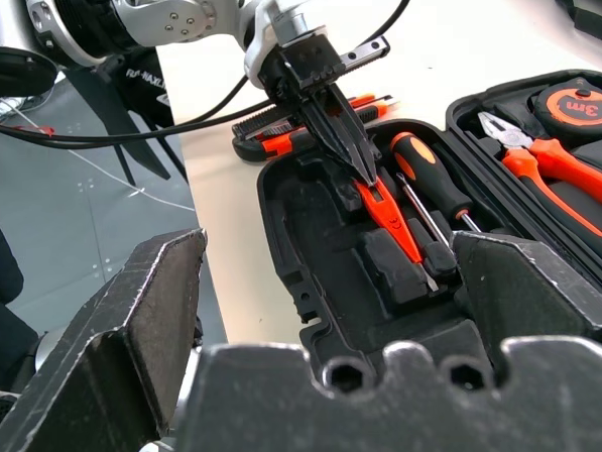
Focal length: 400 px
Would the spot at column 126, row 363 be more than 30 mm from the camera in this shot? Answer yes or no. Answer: yes
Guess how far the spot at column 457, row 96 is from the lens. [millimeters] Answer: 362
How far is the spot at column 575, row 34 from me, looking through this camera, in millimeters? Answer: 401
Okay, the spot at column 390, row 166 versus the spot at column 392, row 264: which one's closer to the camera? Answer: spot at column 392, row 264
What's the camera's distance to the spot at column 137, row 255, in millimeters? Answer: 75
